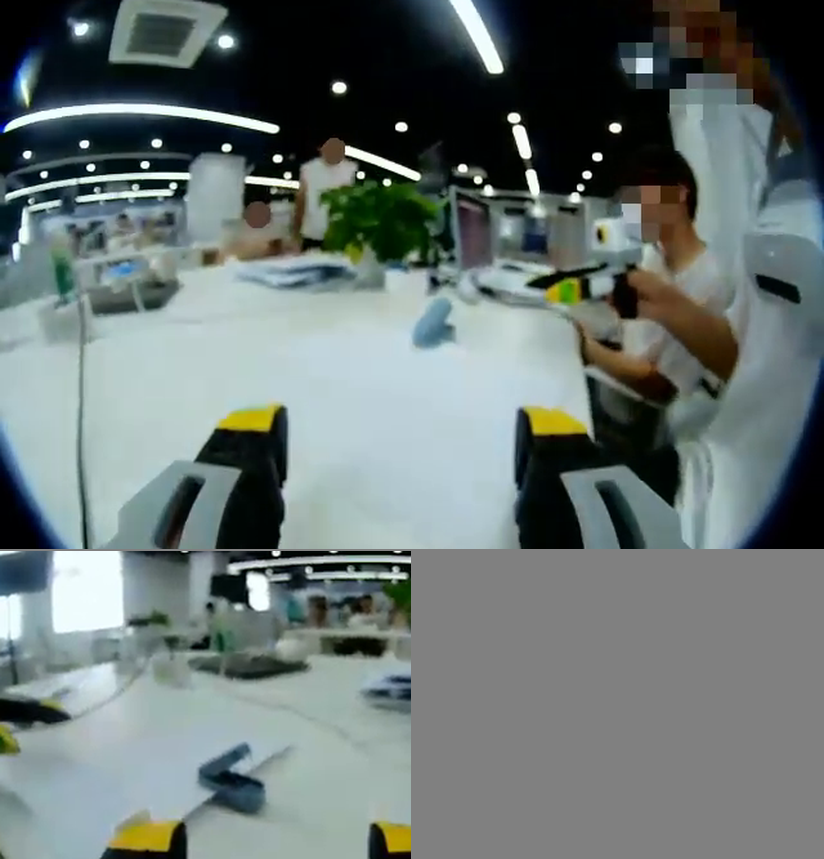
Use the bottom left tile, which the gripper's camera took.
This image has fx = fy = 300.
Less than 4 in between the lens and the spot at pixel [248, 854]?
No
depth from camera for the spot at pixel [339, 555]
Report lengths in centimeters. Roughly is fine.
The camera is 470 cm from the spot at pixel [339, 555].
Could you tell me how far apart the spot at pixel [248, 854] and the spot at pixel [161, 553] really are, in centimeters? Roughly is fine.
approx 648 cm
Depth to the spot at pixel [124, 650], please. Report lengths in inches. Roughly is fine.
39 in from the camera.
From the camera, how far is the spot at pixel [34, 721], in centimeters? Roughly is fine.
Maybe 37 cm.
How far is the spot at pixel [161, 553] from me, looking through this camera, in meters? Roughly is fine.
5.71 m from the camera.
